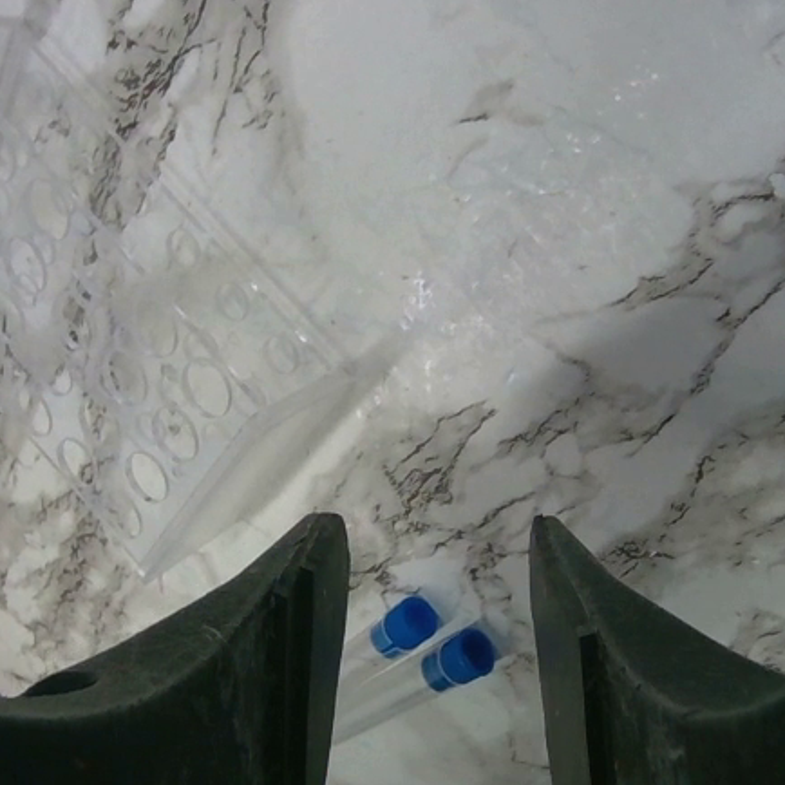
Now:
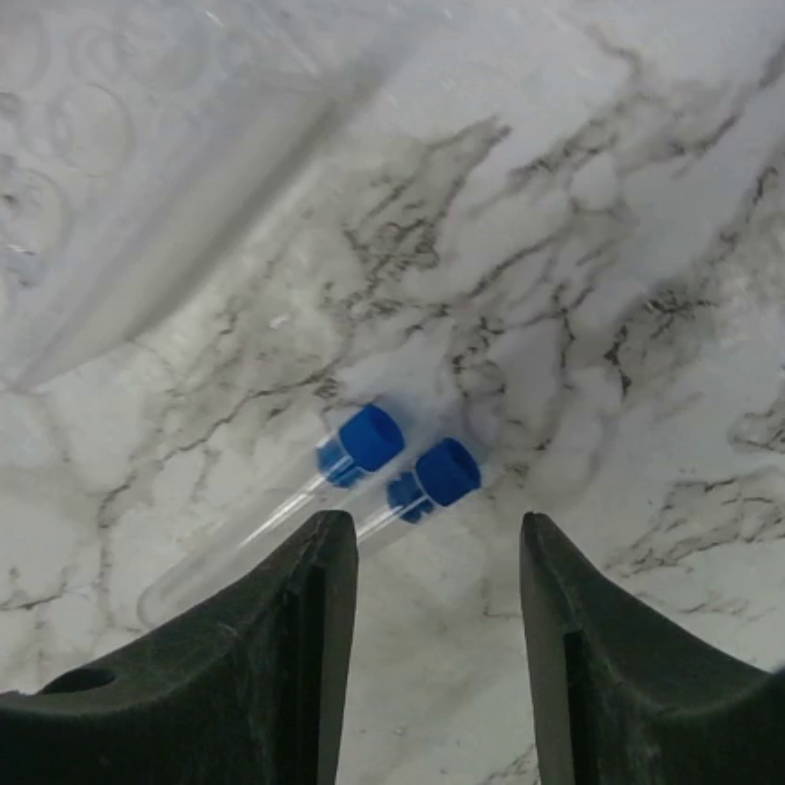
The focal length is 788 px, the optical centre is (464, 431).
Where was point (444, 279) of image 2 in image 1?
[457, 512]
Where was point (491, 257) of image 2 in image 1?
[490, 501]
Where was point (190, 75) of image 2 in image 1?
[276, 359]
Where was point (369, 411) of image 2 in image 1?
[411, 599]
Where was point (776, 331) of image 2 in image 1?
[728, 584]
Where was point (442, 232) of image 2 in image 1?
[453, 479]
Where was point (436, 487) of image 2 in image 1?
[453, 670]
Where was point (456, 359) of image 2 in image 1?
[472, 570]
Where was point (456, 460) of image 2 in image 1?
[469, 651]
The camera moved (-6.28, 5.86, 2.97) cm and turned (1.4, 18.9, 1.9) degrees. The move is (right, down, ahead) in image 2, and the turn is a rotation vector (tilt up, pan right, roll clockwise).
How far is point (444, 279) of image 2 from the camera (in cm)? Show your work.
In image 1: (457, 512)
Lens distortion: small
Without the rotation = (457, 512) rotated by (-1.4, -18.9, -1.9) degrees = (189, 542)
Shift in y = 542 − 279 = 263 px
Pixels from centre = 542 − 431 = 111 px
Depth = (focal length × move down − pixels from centre × move ahead) / shift = (788 × 5.86 − 111 × 2.97) / 263 = (4617.68 − 329.67) / 263 = 4288.01 / 263 = 16.3 cm
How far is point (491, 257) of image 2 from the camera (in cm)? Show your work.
In image 1: (490, 501)
Lens distortion: small
Without the rotation = (490, 501) rotated by (-1.4, -18.9, -1.9) degrees = (226, 528)
Shift in y = 528 − 257 = 271 px
Pixels from centre = 528 − 431 = 97 px
Depth = (focal length × move down − pixels from centre × move ahead) / shift = (788 × 5.86 − 97 × 2.97) / 271 = (4617.68 − 288.09) / 271 = 4329.59 / 271 = 16.0 cm
